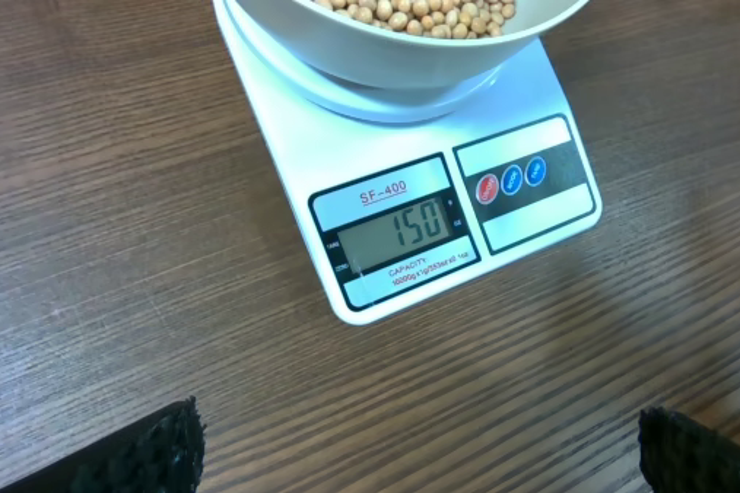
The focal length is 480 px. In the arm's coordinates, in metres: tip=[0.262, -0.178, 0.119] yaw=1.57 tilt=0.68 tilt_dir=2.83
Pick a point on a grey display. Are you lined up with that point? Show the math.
Grey display: pixel (405, 231)
Spot straight below the gripper: (364, 385)
Offset right in the picture ~ 0.015 m
Offset up in the picture ~ 0.070 m
Picture right, in the arm's axes = (cos(yaw), sin(yaw)) = (cos(1.57), sin(1.57)) = (0.001, 1.000)
Picture up, in the arm's axes = (-sin(yaw), cos(yaw)) = (-1.000, 0.001)
Move = offset right * picture right + offset up * picture up = 0.015 * (0.001, 1.000) + 0.070 * (-1.000, 0.001) = (-0.070, 0.015) m
Target = tip + move = (0.262, -0.178) + (-0.070, 0.015) = (0.192, -0.163) m
Distance to move = sqrt((-0.070)**2 + 0.015**2) = 0.072 m
Lined up (within 0.02 m)? 0.072 >= 0.02, so no
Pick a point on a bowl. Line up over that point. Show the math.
Bowl: pixel (375, 57)
Spot straight below the gripper: (364, 385)
Offset right in the picture ~ -0.009 m (measured parallel to the ground, though from here the point appears right of the landing spot)
Offset up in the picture ~ 0.109 m
Picture right, in the arm's axes = (cos(yaw), sin(yaw)) = (cos(1.57), sin(1.57)) = (0.001, 1.000)
Picture up, in the arm's axes = (-sin(yaw), cos(yaw)) = (-1.000, 0.001)
Move = offset right * picture right + offset up * picture up = -0.009 * (0.001, 1.000) + 0.109 * (-1.000, 0.001) = (-0.109, -0.009) m
Target = tip + move = (0.262, -0.178) + (-0.109, -0.009) = (0.153, -0.187) m
Distance to move = sqrt((-0.109)**2 + (-0.009)**2) = 0.109 m
Lined up before the move (within 0.02 m)? 0.109 >= 0.02, so no
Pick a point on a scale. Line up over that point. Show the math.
Scale: pixel (440, 183)
Spot straight below the gripper: (364, 385)
Offset right in the picture ~ 0.031 m
Offset up in the picture ~ 0.094 m
Picture right, in the arm's axes = (cos(yaw), sin(yaw)) = (cos(1.57), sin(1.57)) = (0.001, 1.000)
Picture up, in the arm's axes = (-sin(yaw), cos(yaw)) = (-1.000, 0.001)
Move = offset right * picture right + offset up * picture up = 0.031 * (0.001, 1.000) + 0.094 * (-1.000, 0.001) = (-0.094, 0.031) m
Target = tip + move = (0.262, -0.178) + (-0.094, 0.031) = (0.168, -0.147) m
Distance to move = sqrt((-0.094)**2 + 0.031**2) = 0.099 m
Lined up before the move (within 0.02 m)? 0.099 >= 0.02, so no
